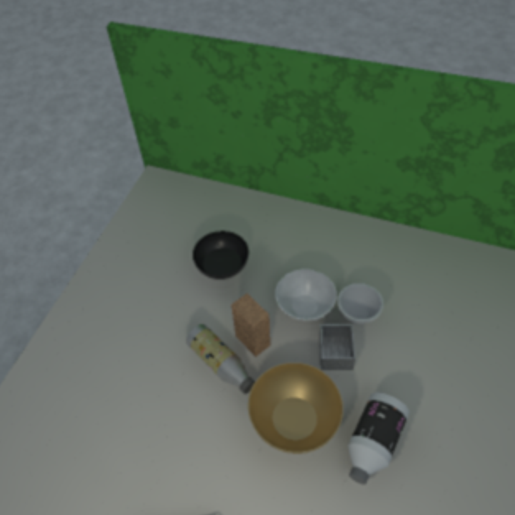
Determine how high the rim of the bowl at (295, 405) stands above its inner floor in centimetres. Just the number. 6
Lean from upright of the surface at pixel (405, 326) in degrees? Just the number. 90
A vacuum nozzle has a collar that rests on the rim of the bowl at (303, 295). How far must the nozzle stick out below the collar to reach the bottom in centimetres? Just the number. 4
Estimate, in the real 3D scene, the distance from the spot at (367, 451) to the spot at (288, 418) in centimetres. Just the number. 16
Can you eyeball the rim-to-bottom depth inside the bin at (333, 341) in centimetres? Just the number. 4
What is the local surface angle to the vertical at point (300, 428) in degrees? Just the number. 89
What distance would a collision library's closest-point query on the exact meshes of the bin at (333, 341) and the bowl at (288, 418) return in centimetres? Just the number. 3
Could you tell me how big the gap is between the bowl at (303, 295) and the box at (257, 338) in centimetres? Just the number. 5
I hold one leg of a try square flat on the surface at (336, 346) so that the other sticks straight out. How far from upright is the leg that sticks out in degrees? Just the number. 1
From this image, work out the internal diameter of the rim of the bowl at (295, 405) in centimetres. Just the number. 16
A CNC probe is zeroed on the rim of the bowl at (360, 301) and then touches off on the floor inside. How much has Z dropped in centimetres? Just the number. 4
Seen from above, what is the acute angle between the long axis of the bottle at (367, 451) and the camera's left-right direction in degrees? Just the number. 62
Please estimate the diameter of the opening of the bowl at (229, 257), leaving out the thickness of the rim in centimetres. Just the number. 12
